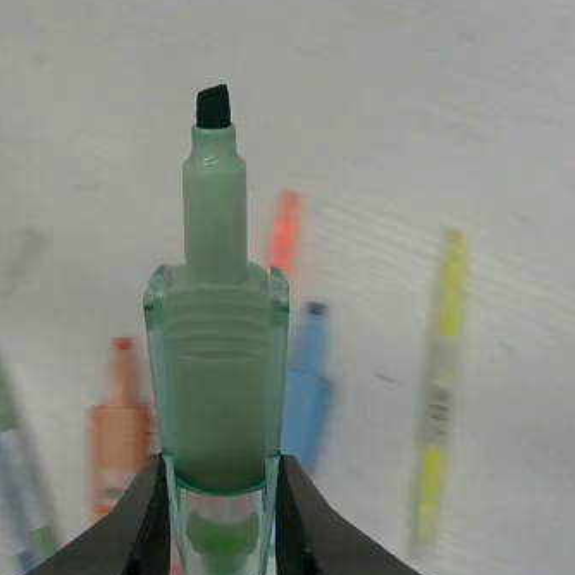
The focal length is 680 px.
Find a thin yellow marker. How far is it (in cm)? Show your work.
Position in the image: (443, 364)
Edge pixels: (422, 546), (457, 232)
Size in pixels = sqrt((457 - 422)^2 + (546 - 232)^2) = 316 px
True size ≈ 13.9 cm
Distance = focal length * true size / size in pixels = 680 * 13.9 / 316 = 29.9 cm
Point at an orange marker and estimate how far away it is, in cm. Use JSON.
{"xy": [117, 422], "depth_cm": 30.5}
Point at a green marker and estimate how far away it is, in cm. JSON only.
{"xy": [216, 310], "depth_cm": 12.0}
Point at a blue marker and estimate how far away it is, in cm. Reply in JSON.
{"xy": [2, 484], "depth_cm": 32.3}
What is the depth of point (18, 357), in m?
0.317
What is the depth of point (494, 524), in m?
0.298
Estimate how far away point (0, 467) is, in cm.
32.2
